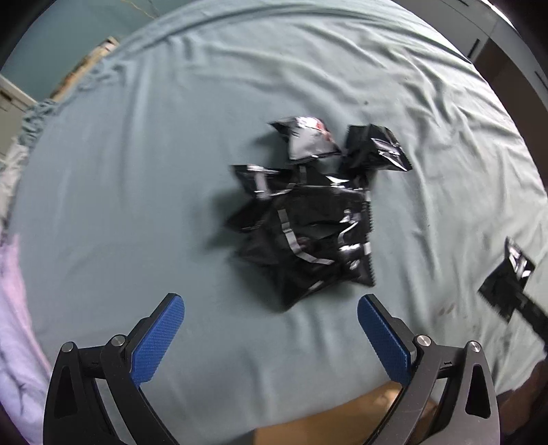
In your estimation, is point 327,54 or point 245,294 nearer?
point 245,294

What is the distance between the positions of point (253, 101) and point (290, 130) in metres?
0.079

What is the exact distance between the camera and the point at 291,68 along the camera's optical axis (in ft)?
0.717

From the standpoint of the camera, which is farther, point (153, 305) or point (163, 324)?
point (153, 305)

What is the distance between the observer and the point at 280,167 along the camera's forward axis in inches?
7.84

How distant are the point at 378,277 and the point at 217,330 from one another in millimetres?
161

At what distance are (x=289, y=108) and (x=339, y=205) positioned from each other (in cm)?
12.7

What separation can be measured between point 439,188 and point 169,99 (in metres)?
0.371

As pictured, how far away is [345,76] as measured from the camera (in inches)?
8.24

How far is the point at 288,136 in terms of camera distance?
0.185 meters

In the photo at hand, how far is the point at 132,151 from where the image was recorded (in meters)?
0.227

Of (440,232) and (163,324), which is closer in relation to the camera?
(163,324)

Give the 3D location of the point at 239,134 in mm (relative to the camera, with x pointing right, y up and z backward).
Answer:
(-35, 108, -211)

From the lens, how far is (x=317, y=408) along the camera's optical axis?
16.1cm

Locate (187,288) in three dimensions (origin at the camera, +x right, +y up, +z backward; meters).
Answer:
(-0.083, -0.054, -0.192)

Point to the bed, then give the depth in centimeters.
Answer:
[137,171], 22.0 centimeters

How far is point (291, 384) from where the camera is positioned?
0.554 ft

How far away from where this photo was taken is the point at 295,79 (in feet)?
0.704
